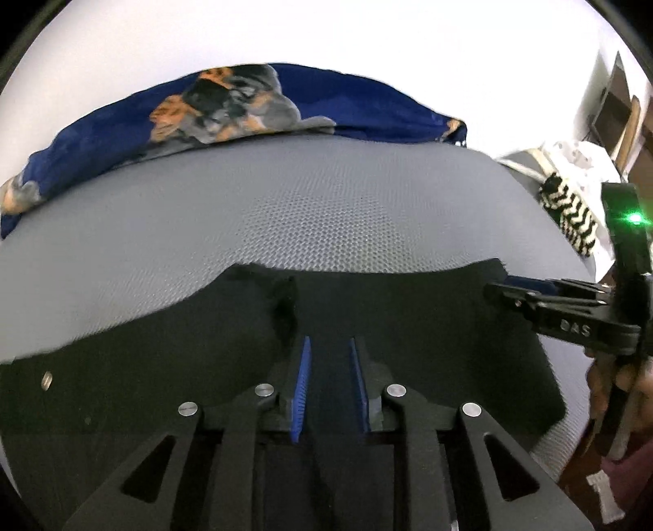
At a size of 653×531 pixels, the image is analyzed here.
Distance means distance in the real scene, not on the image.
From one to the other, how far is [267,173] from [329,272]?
166mm

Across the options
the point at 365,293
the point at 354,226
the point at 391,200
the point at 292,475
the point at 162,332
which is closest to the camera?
the point at 292,475

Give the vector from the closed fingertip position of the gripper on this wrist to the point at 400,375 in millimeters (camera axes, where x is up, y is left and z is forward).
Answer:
(-35, -52, 31)

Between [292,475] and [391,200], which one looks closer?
[292,475]

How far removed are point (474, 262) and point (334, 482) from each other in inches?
10.27

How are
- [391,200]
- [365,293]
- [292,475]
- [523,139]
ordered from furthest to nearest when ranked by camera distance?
1. [523,139]
2. [391,200]
3. [365,293]
4. [292,475]

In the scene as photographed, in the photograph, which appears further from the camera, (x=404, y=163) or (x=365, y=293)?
(x=404, y=163)

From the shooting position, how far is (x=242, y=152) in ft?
1.036

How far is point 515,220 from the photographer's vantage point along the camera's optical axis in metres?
0.348

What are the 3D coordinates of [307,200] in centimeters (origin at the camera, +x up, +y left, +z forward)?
(8.4, 2.2, 26.9)

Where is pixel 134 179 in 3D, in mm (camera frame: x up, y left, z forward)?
(137, 270, 258)

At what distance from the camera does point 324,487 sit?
114 mm

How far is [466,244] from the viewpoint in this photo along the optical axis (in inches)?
10.77

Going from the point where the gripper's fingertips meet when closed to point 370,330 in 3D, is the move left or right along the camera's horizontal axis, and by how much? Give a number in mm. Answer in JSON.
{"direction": "right", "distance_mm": 32}

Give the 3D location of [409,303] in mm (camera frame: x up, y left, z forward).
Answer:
(-22, -68, 200)

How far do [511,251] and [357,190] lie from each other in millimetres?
237

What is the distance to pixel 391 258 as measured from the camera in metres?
0.238

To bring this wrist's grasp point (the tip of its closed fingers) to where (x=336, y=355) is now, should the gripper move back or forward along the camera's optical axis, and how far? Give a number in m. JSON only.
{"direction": "forward", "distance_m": 0.036}

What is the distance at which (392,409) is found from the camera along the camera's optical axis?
0.238ft

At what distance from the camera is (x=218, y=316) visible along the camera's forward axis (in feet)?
0.537

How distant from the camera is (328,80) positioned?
311 millimetres

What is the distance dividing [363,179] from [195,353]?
0.278m

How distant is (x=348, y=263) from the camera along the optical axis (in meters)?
0.225

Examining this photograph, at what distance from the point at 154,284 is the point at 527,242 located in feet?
1.647

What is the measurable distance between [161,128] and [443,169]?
0.462 meters

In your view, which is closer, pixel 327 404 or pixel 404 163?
pixel 327 404

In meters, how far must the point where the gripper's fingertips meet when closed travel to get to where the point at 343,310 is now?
0.060
